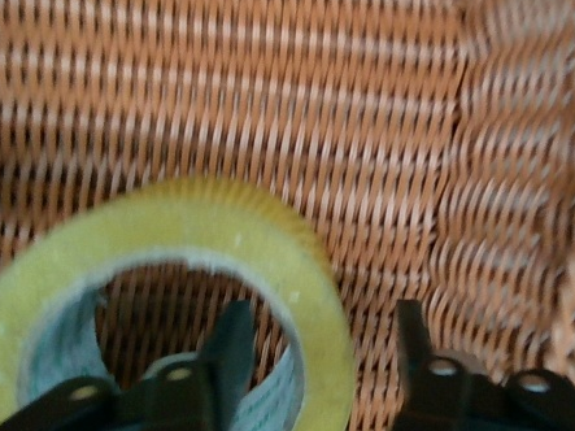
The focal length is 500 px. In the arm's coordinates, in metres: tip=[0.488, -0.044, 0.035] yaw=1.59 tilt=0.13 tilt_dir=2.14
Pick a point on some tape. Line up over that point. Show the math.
Tape: at (170, 220)
Where the gripper would land: (322, 326)
Offset right in the image ≈ -0.042 m
Offset up in the image ≈ 0.041 m
Image right, in the arm's axes = (cos(yaw), sin(yaw)) = (cos(1.59), sin(1.59)) = (-0.019, 1.000)
Image up, in the arm's axes = (-sin(yaw), cos(yaw)) = (-1.000, -0.019)
Move = offset right × image right + offset up × image up = -0.042 × (-0.019, 1.000) + 0.041 × (-1.000, -0.019) = (-0.040, -0.043) m
Target = tip + move = (0.488, -0.044) + (-0.040, -0.043) = (0.448, -0.087) m
Distance to move = √((-0.040)² + (-0.043)²) = 0.059 m
Lined up already (within 0.02 m)? 0.059 ≥ 0.02, so no
